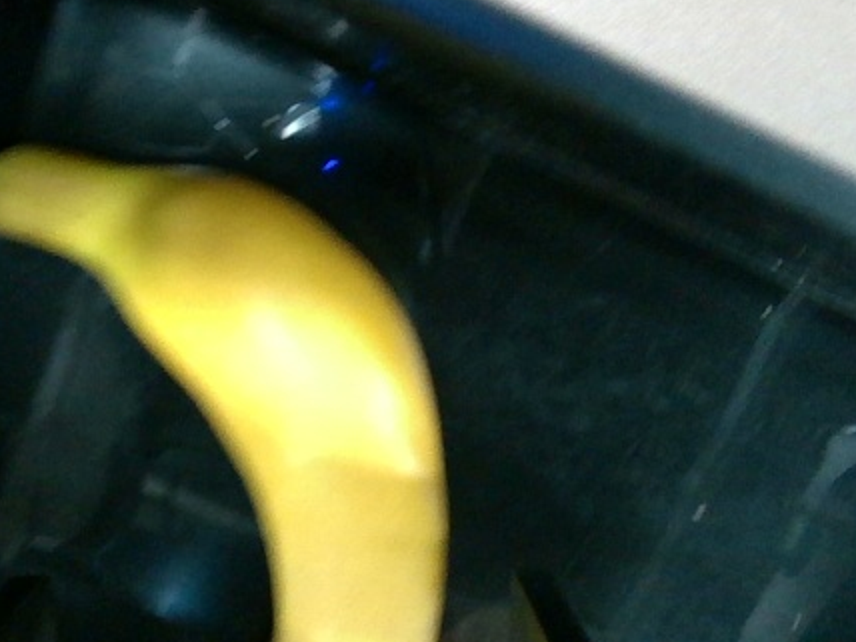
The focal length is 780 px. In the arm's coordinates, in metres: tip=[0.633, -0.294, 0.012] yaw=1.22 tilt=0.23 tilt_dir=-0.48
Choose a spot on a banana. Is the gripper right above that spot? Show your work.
Banana: at (287, 339)
Where the gripper would land: (287, 589)
Offset right in the image ≈ 0.004 m
Offset up in the image ≈ 0.063 m
Image right, in the arm's axes = (cos(yaw), sin(yaw)) = (cos(1.22), sin(1.22)) = (0.344, 0.939)
Image up, in the arm's axes = (-sin(yaw), cos(yaw)) = (-0.939, 0.344)
Move = offset right * image right + offset up * image up = 0.004 * (0.344, 0.939) + 0.063 * (-0.939, 0.344) = (-0.058, 0.025) m
New position = tip + move = (0.633, -0.294) + (-0.058, 0.025) = (0.575, -0.269) m
Length of the move = sqrt((-0.058)^2 + 0.025^2) = 0.063 m
Lined up (within 0.02 m)? 0.063 >= 0.02, so no
